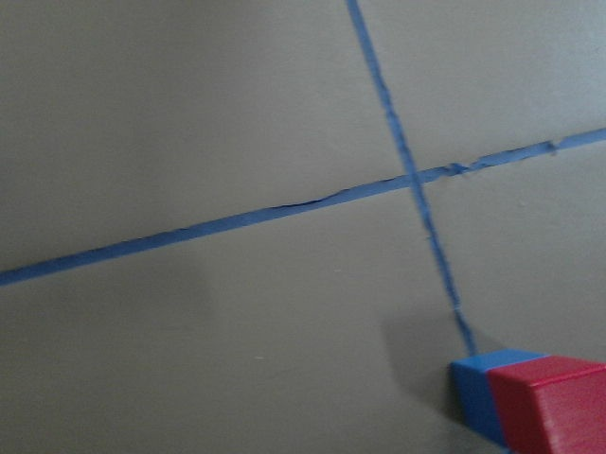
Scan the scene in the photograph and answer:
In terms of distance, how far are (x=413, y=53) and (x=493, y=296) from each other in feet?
0.689

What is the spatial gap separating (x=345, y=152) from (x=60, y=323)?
0.804 feet

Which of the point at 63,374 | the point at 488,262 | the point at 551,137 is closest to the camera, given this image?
the point at 63,374

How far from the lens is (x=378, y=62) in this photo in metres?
0.366

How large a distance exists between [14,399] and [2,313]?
0.196 ft

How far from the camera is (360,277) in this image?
13.19 inches

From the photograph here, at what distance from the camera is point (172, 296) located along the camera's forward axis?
32.1 centimetres

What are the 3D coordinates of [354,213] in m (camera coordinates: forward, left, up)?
(0.343, -0.040, 0.013)

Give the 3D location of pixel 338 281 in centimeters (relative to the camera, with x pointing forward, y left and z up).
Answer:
(33.3, -2.7, -3.9)

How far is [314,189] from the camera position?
34.3cm

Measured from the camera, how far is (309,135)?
1.148 ft

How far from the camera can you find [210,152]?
0.340m

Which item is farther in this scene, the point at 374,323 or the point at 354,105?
the point at 354,105

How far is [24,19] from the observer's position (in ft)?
1.131

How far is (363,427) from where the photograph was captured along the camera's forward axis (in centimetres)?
31.8

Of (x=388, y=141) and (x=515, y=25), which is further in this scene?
(x=515, y=25)

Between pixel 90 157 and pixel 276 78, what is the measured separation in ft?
0.514

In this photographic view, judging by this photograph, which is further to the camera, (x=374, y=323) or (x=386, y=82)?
(x=386, y=82)

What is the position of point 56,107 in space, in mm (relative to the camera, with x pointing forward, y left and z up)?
(335, 189, 93)

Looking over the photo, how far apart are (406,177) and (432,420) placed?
18.4 centimetres

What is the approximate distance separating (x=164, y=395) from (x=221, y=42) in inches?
10.81

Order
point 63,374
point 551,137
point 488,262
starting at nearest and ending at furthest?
point 63,374 → point 488,262 → point 551,137

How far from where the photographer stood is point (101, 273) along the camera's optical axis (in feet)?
1.047
